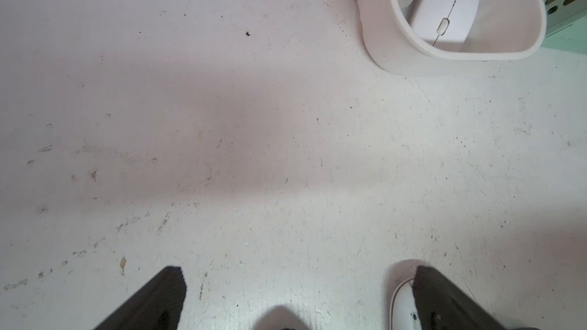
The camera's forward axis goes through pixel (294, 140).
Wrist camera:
Locate the white mouse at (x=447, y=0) relative to the gripper fingertips. Express the answer as x, y, z in cm on the camera axes x right, y down, z forward.
14.6, -17.8, 14.9
